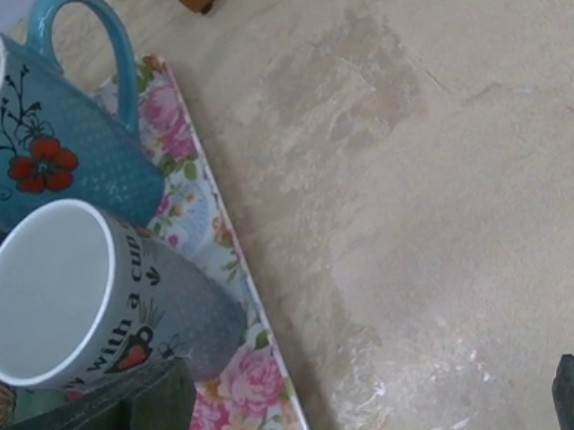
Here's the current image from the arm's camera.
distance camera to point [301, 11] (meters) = 0.355
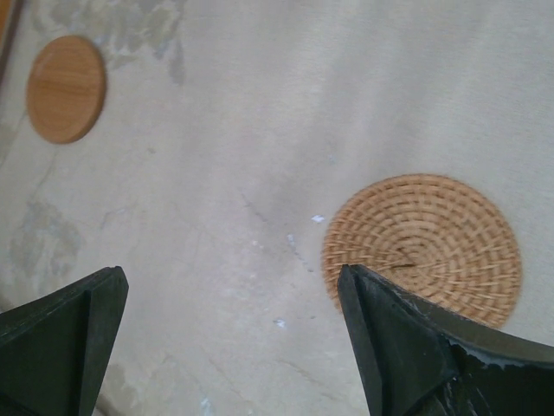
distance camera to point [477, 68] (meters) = 0.203
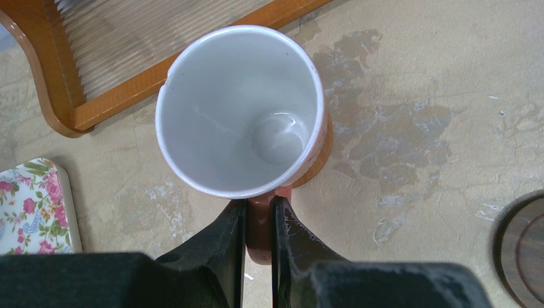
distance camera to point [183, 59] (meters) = 0.129
